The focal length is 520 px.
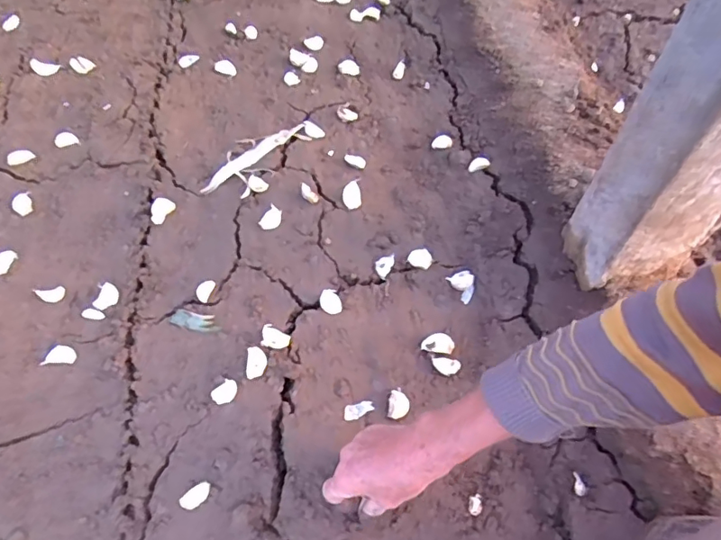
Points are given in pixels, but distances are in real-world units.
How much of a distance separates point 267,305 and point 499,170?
1.352 feet

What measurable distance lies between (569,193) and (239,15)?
0.75m

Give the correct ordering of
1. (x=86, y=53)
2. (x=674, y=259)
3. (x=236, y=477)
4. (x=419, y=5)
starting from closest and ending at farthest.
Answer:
(x=236, y=477)
(x=674, y=259)
(x=86, y=53)
(x=419, y=5)

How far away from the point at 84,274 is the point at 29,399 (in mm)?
176

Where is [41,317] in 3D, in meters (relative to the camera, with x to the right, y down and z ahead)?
(-0.412, 0.061, 0.675)

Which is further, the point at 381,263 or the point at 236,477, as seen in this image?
the point at 381,263

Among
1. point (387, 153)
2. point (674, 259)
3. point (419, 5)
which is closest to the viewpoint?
point (674, 259)

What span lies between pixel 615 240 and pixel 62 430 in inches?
25.92

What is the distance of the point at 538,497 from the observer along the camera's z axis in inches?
23.20

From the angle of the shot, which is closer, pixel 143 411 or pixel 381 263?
pixel 143 411

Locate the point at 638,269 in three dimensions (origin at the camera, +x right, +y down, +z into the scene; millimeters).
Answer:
(327, -1, 620)

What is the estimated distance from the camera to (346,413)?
620 mm

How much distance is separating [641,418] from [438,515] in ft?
0.86

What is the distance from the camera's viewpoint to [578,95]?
83.6 cm

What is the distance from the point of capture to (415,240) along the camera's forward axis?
2.488 ft

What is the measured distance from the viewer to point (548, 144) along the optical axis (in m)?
0.78

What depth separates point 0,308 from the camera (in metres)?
0.67

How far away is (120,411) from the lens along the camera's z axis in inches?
24.09

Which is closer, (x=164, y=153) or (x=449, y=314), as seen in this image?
(x=449, y=314)

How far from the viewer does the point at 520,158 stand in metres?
0.79

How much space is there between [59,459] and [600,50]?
116.4cm

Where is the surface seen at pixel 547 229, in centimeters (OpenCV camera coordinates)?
(25.6, -5.6, 72.1)

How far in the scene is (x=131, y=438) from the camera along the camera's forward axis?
594mm
